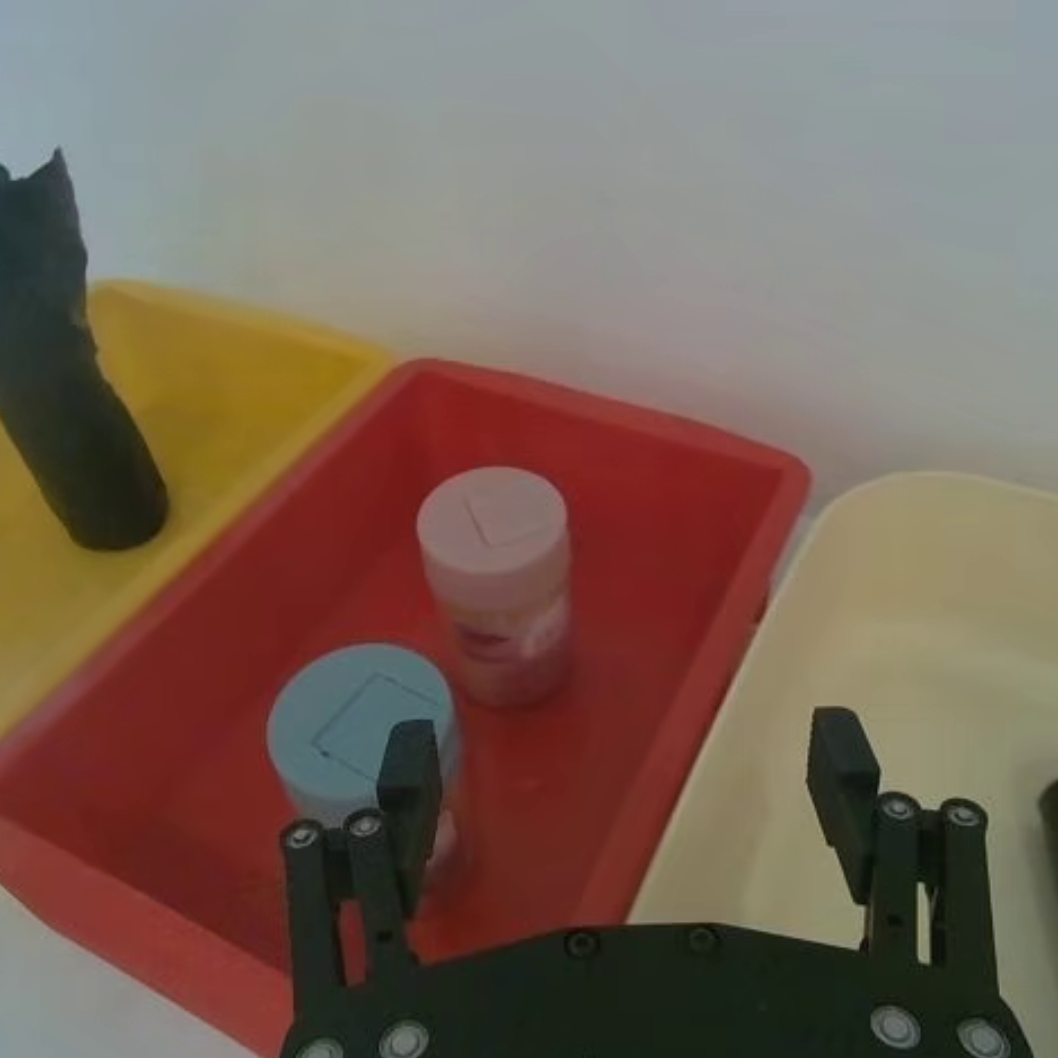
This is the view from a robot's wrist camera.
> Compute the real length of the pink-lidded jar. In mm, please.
92
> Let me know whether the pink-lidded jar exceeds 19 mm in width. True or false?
True
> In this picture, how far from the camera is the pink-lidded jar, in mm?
305
